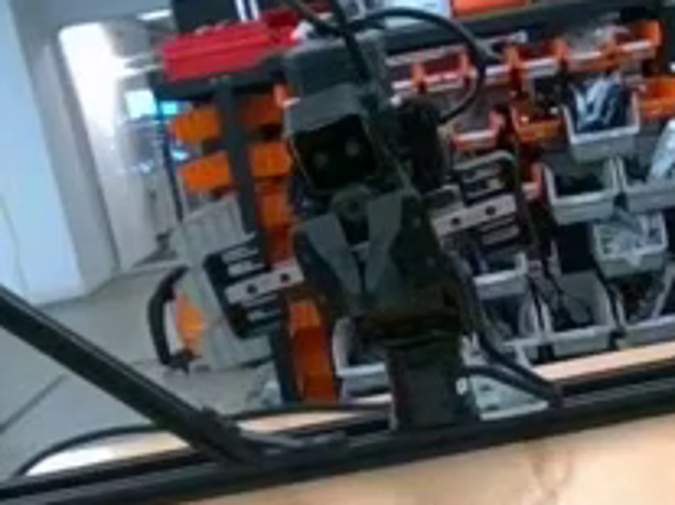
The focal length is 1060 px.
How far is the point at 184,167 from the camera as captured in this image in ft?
9.286

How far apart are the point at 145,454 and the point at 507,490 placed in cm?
29.0

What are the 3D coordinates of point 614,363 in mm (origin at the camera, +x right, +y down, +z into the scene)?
(221, 89, 818)

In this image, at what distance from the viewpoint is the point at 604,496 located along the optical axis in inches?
23.56

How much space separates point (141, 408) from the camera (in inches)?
29.12

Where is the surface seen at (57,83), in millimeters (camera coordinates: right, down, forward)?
(-1325, -790, 5268)

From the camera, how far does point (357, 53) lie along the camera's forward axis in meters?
0.633

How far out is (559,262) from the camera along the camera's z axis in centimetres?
248.5

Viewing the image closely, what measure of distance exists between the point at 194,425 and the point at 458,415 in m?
0.187

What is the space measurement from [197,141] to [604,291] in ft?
3.666

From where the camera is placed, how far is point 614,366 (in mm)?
806

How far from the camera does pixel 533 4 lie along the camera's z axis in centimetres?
229.9

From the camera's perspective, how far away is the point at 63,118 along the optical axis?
526.5 centimetres

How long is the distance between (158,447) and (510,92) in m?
1.682

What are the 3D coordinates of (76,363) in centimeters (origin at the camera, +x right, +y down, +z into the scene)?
(-17.8, 7.8, 73.6)

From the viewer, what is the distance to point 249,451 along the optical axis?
2.434ft

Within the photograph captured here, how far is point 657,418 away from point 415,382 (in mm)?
170
